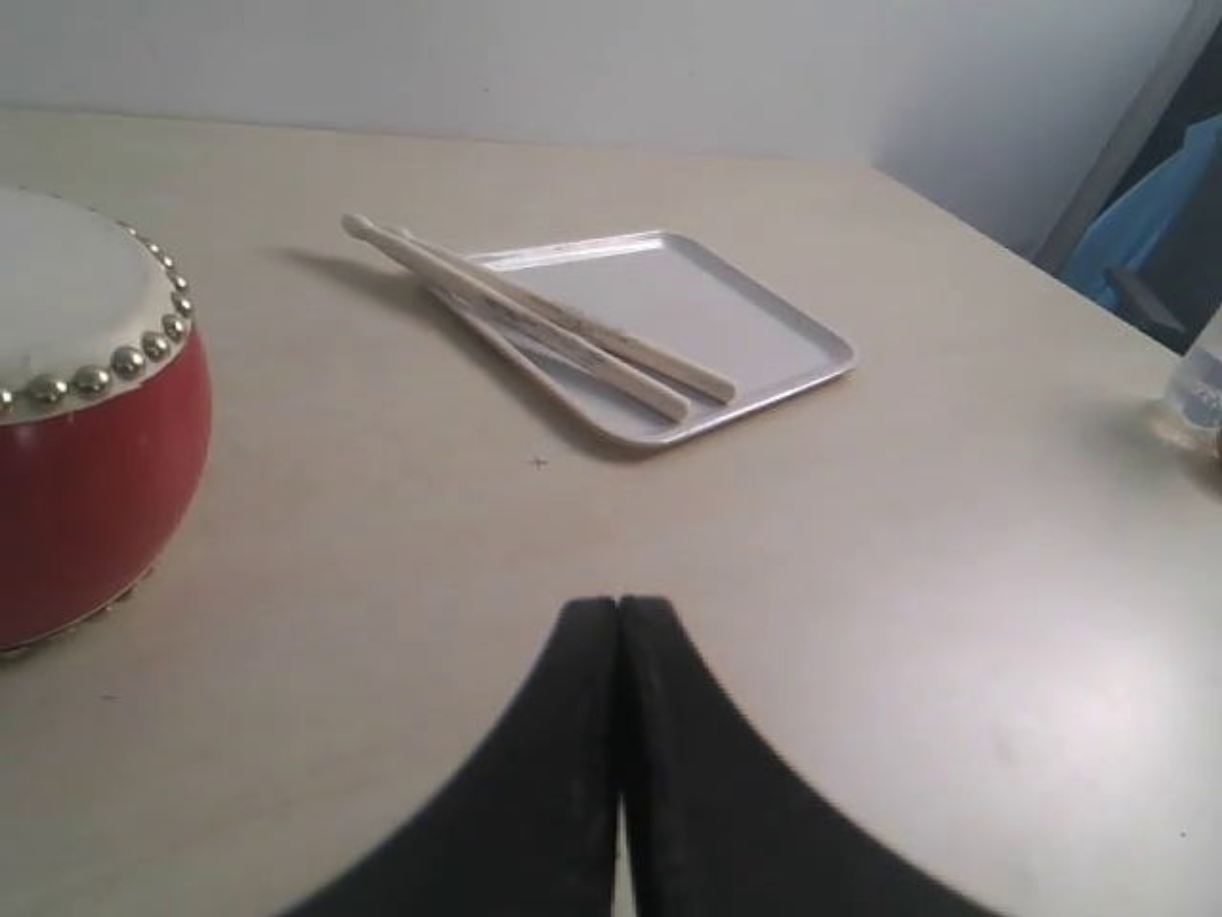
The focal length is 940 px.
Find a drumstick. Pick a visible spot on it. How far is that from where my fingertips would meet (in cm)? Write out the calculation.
Where the fingertips would meet: at (620, 666), depth ≈ 12.0 cm
Drumstick: at (401, 249), depth ≈ 53.6 cm
Ahead = object depth - fingertip depth = 53.6 - 12.0 = 41.6 cm
Right of the fingertips ≈ -11.9 cm
Down from the fingertips ≈ -12.7 cm
Straight-line distance = √(ahead² + right² + down²) = √(41.6² + (-11.9)² + (-12.7)²) = 45.1 cm
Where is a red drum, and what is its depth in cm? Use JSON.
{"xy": [104, 371], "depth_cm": 25.6}
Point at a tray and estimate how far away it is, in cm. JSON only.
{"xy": [655, 285], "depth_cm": 65.6}
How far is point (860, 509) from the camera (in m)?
0.50
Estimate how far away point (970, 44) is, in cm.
108.4
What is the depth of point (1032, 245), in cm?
148.2
